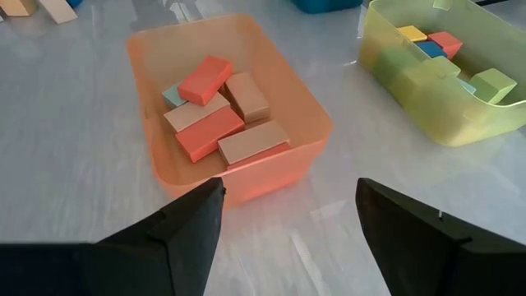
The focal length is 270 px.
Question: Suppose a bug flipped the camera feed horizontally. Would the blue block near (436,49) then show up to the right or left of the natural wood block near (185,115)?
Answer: Left

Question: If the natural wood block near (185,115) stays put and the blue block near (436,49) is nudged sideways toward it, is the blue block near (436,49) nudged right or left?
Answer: Left

